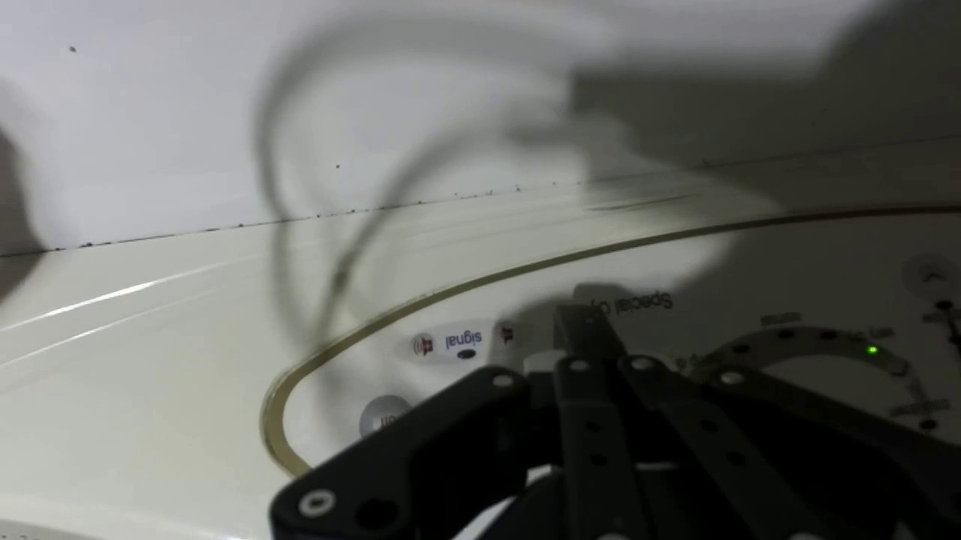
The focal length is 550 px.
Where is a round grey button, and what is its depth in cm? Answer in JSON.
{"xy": [381, 406], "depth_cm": 18.4}
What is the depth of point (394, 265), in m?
0.201
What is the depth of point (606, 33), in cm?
17.2
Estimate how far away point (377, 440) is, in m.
0.100
